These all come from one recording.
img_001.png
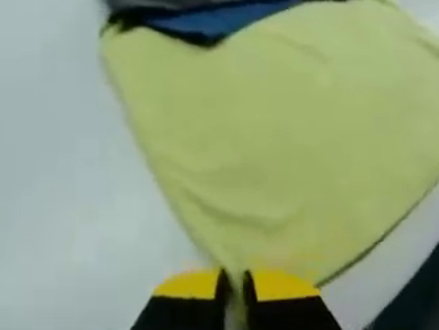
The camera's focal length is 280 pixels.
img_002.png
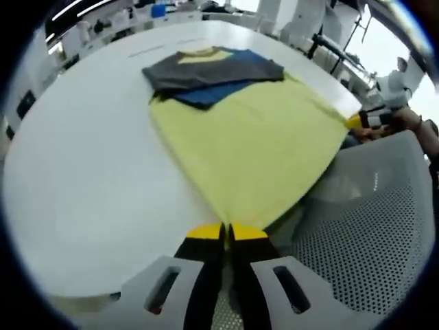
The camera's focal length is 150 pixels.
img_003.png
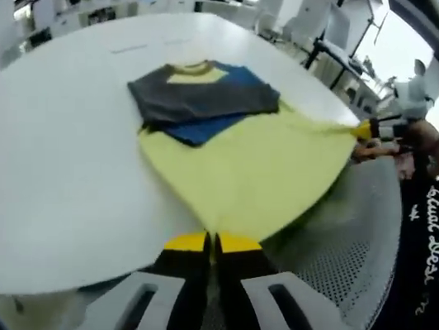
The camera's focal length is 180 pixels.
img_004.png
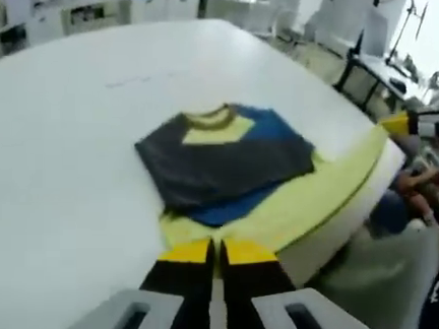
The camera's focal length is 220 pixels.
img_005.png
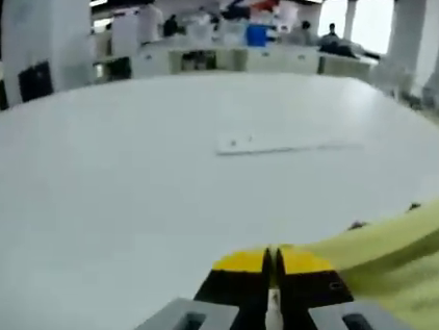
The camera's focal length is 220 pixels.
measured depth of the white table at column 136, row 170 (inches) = 13
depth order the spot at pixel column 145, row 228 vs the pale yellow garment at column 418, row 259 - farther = spot at pixel column 145, row 228
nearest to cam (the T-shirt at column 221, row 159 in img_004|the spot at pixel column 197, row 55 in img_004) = T-shirt at column 221, row 159 in img_004
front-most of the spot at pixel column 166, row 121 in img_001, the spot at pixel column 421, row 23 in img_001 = spot at pixel column 166, row 121 in img_001
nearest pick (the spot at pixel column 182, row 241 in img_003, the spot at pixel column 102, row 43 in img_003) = spot at pixel column 182, row 241 in img_003
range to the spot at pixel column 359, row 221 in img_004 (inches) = 13
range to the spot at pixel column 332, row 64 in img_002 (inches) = 46
